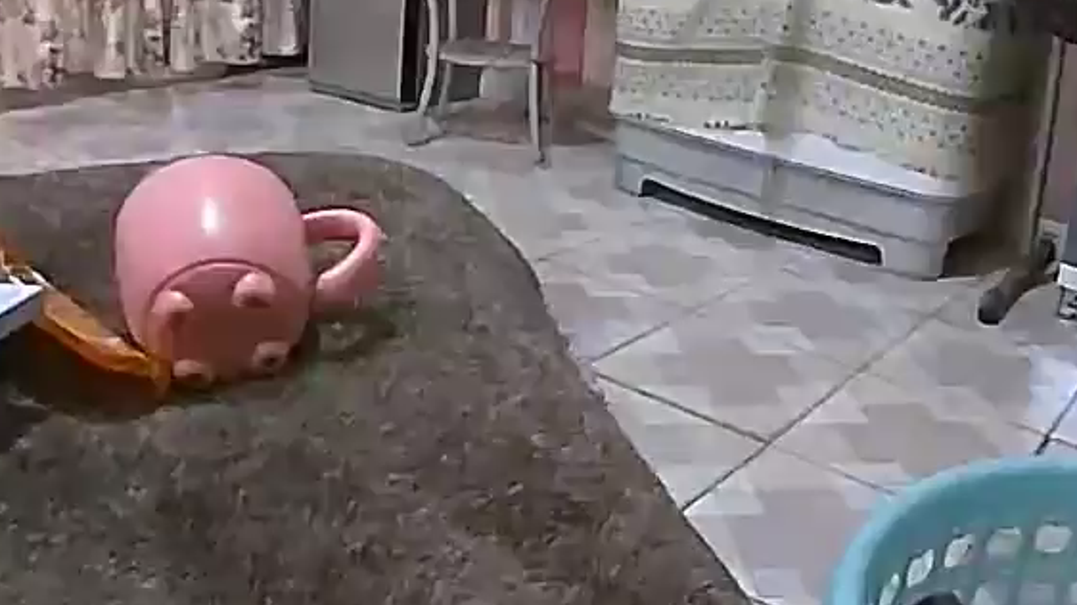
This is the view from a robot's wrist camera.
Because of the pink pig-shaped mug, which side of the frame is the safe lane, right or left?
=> Right.
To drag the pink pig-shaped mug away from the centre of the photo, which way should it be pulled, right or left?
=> Left.
